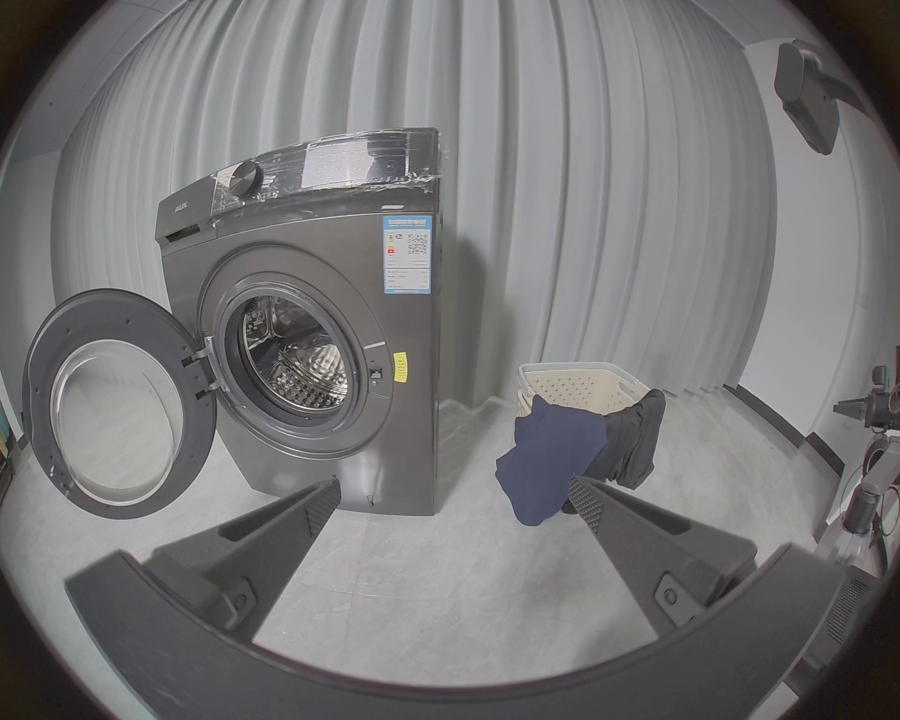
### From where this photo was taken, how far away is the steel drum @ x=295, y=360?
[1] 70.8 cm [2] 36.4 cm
1

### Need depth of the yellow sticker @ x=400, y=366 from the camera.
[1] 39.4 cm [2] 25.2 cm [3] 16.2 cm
1

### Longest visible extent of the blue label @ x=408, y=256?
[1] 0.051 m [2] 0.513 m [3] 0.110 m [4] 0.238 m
3

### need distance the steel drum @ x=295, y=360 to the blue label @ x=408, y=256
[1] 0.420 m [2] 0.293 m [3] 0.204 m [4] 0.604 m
4

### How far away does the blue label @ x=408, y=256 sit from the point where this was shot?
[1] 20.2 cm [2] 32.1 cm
2

